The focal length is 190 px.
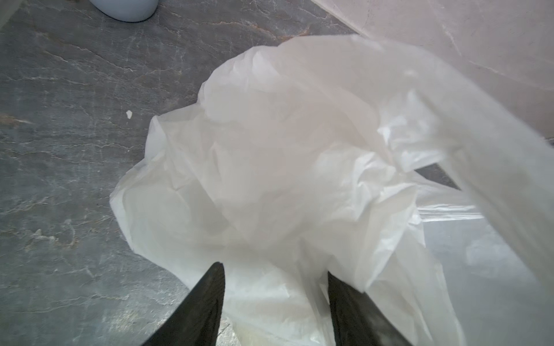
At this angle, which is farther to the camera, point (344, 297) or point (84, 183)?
point (84, 183)

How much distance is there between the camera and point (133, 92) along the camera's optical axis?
25.4cm

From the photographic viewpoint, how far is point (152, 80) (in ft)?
0.866

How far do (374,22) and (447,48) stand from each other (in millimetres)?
168

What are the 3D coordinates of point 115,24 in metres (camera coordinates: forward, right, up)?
(0.259, -0.216, 0.177)

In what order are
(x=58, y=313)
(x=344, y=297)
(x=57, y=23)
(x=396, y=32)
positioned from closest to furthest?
(x=344, y=297)
(x=58, y=313)
(x=57, y=23)
(x=396, y=32)

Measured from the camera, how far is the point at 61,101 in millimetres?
228

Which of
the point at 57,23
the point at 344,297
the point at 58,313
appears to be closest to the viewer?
the point at 344,297

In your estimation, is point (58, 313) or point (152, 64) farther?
point (152, 64)

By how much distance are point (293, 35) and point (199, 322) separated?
1.306ft

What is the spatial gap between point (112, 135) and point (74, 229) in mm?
106

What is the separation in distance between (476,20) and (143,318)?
681 mm

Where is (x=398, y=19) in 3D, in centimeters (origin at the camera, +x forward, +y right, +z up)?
(38.9, 24.6, 27.4)

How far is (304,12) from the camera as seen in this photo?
0.369 m

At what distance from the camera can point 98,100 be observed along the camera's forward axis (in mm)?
240

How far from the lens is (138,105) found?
9.99 inches

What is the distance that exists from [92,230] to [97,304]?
74 millimetres

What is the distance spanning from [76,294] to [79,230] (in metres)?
0.062

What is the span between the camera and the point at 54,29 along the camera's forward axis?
236 mm

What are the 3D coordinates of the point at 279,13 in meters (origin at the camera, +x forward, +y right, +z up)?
(0.350, 0.005, 0.256)

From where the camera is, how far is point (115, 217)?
225 millimetres

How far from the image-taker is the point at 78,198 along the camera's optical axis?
0.220m
